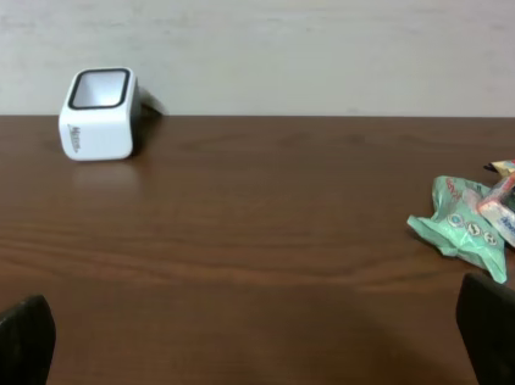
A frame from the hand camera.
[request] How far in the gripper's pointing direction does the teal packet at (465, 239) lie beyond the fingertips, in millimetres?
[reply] About 205 mm
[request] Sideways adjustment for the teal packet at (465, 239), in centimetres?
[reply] Right by 18.2 cm
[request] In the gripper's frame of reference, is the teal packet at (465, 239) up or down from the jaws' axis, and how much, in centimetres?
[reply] Down by 11.2 cm
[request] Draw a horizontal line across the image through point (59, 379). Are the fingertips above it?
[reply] Yes
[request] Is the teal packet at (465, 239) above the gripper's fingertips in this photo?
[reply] Yes
